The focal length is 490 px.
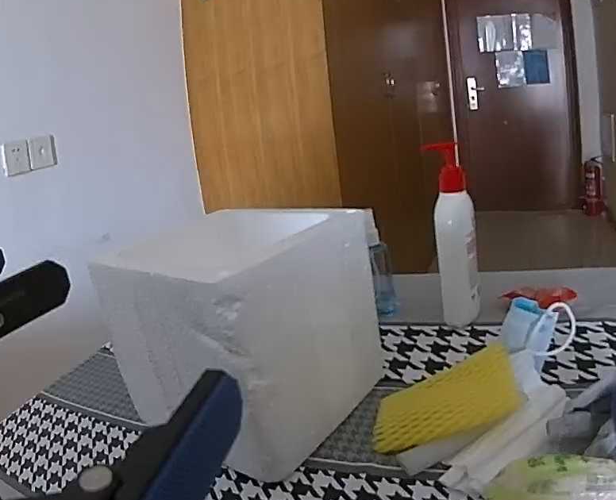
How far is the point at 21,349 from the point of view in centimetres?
114.8

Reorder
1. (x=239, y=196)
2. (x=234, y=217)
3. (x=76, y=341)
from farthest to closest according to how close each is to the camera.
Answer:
(x=239, y=196)
(x=76, y=341)
(x=234, y=217)

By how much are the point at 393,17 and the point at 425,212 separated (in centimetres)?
113.3

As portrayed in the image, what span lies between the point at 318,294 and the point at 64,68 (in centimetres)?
129.3

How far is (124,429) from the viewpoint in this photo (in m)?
0.425

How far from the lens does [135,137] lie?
1.546 m

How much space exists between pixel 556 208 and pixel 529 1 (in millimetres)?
1744

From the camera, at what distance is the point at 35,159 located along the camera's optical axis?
119.3cm

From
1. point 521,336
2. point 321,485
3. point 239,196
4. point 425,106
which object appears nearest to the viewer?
point 321,485

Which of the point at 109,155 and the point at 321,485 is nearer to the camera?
the point at 321,485

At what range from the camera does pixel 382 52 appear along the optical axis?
204.6 cm

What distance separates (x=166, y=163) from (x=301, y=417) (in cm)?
150.3

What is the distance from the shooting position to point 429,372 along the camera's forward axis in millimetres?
439

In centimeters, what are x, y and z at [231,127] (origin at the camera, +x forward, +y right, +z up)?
(174.1, -29.3, 44.1)

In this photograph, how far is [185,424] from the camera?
0.095m

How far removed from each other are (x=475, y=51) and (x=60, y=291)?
3954 mm

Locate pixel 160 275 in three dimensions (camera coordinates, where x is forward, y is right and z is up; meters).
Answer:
(0.313, -0.099, -0.017)

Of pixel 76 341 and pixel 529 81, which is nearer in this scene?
pixel 76 341

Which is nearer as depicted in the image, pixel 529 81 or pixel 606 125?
pixel 606 125

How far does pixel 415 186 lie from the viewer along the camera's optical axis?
8.403ft

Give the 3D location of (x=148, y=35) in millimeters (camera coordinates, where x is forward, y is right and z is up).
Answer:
(1549, -604, 736)

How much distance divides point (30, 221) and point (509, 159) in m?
3.499

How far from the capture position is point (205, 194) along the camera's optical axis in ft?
6.168
